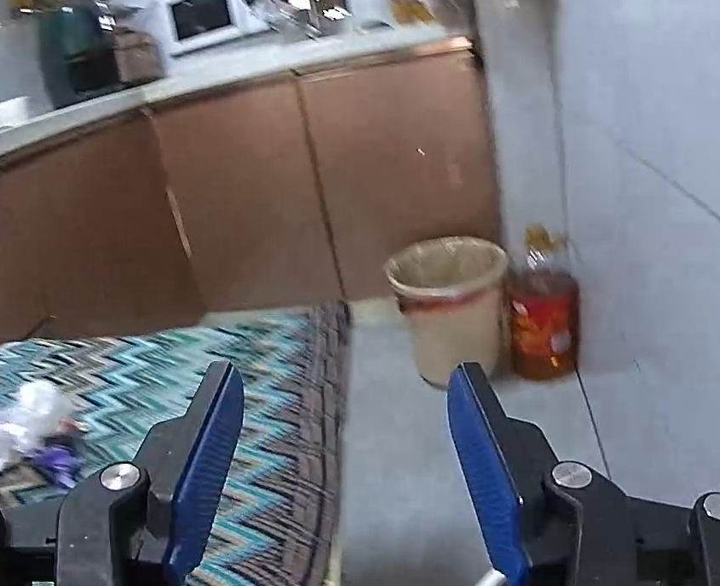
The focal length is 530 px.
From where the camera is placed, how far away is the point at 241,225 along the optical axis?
1.47 metres

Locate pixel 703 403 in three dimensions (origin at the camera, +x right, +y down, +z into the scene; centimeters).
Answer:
(36.2, 12.5, 46.4)

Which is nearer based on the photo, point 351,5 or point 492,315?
point 492,315

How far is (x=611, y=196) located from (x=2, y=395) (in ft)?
3.10

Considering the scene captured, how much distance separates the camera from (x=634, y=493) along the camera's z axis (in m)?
0.73

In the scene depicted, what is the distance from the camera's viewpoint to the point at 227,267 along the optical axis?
154.7cm

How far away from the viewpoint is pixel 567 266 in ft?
3.63

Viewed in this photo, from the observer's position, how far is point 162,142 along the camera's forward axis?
1384mm

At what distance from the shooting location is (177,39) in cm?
175.2

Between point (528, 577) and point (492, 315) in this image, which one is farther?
point (492, 315)

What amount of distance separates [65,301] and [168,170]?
57.1cm

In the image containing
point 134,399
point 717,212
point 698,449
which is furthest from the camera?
point 134,399

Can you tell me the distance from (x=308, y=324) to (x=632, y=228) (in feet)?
1.52

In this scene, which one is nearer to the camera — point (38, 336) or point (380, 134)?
point (38, 336)

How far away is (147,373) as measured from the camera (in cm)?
60.7

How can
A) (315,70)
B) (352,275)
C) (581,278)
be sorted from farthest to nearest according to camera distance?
(352,275), (315,70), (581,278)

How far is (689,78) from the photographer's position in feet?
1.30

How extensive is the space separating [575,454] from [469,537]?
0.936 ft

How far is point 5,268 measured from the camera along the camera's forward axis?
32.75 inches

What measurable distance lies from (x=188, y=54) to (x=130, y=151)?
0.74 metres

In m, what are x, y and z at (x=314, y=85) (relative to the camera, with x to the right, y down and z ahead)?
(-0.115, -0.520, 1.252)

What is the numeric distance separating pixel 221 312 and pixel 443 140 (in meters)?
0.86

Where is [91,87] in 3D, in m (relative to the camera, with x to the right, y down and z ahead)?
(-0.820, -0.609, 1.361)
